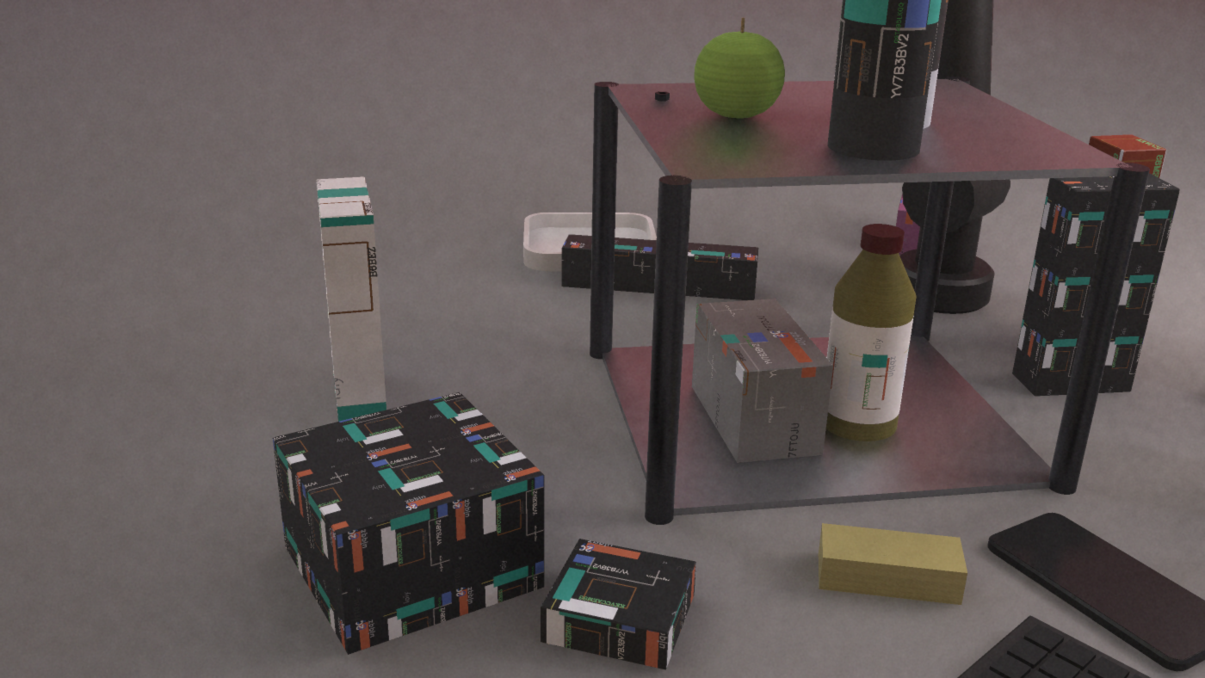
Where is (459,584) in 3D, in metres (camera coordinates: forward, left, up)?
(0.675, 0.084, -0.145)

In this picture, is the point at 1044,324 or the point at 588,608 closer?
the point at 588,608

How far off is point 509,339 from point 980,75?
0.49 meters

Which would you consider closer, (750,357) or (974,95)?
(750,357)

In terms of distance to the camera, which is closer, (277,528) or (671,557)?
(671,557)

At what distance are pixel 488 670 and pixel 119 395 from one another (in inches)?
17.99

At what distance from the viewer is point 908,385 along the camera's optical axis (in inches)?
37.85

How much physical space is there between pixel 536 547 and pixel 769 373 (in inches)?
8.75

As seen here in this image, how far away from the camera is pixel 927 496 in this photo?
0.81 metres

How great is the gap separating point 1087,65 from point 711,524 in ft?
5.94

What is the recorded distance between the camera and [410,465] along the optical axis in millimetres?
682

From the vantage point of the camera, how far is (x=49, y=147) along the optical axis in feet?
5.16

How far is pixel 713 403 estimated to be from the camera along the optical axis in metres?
0.89

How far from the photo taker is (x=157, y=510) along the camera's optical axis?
781mm

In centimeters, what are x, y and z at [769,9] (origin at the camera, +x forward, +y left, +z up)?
(276.1, -40.1, 79.3)

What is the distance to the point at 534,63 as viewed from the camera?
214.3 centimetres

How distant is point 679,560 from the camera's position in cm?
69.7
